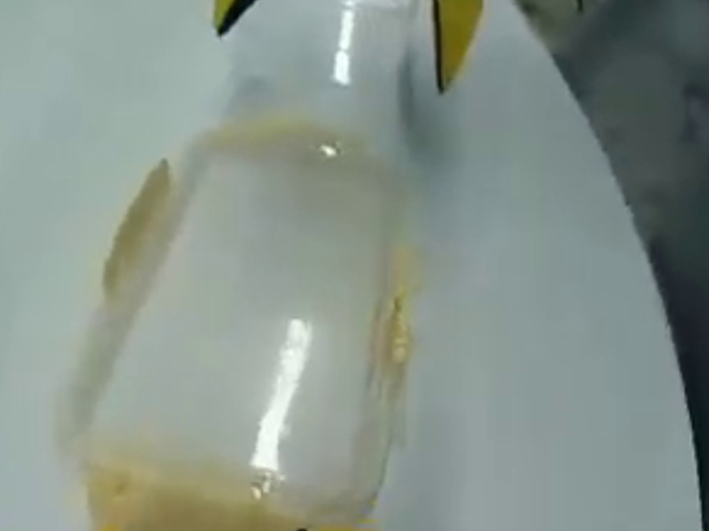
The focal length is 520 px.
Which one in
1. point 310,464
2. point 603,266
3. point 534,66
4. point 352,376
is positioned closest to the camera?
point 310,464

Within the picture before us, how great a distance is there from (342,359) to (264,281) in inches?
1.76

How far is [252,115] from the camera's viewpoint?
0.903ft

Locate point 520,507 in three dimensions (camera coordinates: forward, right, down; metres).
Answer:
(0.162, 0.063, 0.082)

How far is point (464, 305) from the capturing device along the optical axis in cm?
21.4

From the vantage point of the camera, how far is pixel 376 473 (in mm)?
160

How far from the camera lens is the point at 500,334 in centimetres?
20.9

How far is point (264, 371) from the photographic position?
6.90 inches

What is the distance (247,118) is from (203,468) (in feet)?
0.628

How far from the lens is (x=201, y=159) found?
24.2 cm

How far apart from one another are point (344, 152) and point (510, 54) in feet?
0.779

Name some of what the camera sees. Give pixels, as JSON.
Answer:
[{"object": "clear plastic container", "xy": [252, 347]}]

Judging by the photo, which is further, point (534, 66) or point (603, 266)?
point (534, 66)

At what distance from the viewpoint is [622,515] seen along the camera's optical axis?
167mm

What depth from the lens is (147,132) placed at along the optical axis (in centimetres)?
25.1

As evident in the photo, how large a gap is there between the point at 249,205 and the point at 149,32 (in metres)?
0.206

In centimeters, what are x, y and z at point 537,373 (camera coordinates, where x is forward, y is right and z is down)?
(20.0, 7.7, 4.2)

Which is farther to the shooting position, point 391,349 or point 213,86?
point 213,86
